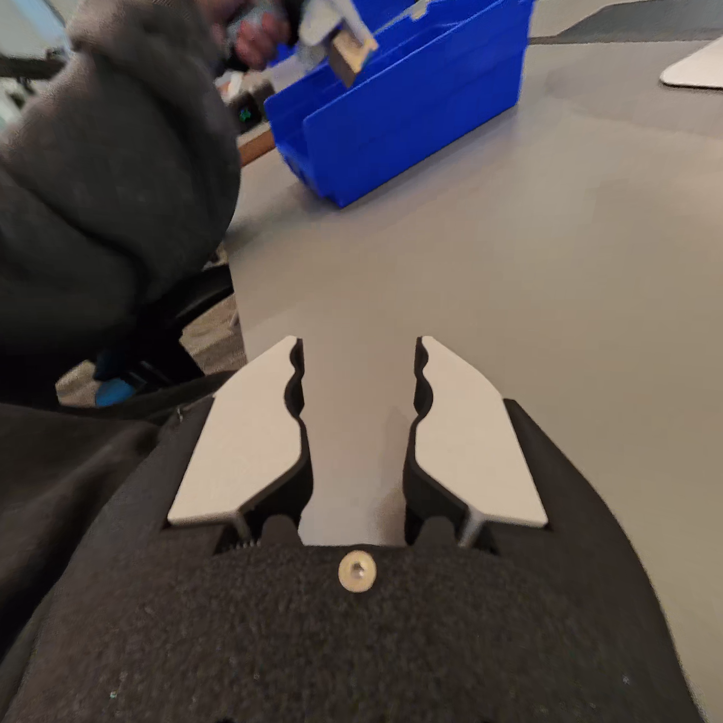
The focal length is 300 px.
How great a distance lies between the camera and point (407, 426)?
0.190m

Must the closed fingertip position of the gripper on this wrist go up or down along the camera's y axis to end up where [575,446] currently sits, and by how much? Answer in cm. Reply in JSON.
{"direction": "down", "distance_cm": 5.2}

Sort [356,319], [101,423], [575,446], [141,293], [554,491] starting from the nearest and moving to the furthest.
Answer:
1. [554,491]
2. [575,446]
3. [356,319]
4. [101,423]
5. [141,293]

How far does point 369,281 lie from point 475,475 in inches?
9.45

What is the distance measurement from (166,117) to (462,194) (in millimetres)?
320

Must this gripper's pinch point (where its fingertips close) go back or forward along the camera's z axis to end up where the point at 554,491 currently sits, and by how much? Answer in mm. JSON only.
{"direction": "back", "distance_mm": 78}

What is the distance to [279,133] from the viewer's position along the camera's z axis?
0.461 m

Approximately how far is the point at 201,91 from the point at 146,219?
0.475 ft

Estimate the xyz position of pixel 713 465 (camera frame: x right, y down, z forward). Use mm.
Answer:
(152, 45, 131)

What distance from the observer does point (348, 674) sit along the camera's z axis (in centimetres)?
3.9

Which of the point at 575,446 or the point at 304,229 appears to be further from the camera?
the point at 304,229

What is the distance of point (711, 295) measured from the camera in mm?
172

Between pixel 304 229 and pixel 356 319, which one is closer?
pixel 356 319

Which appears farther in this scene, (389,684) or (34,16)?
(34,16)

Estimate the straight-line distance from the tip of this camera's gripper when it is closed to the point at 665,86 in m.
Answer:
0.431

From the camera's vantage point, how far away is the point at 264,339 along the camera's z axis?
28.9 centimetres

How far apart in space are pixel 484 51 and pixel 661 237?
28.5 centimetres

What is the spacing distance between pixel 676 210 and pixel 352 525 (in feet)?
0.993

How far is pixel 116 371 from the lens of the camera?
1.400ft

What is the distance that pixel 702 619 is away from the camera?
10.8 cm

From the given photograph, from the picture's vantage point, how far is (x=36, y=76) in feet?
4.148

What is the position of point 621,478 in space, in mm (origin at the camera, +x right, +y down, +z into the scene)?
(119, 54, 139)

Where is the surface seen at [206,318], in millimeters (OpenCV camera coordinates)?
(-893, -246, 1748)

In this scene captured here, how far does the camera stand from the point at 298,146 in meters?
0.479

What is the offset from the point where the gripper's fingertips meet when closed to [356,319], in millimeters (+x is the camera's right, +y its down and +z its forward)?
(-3, -26, 118)

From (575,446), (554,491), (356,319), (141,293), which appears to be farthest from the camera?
(141,293)

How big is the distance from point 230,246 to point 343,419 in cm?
36.0
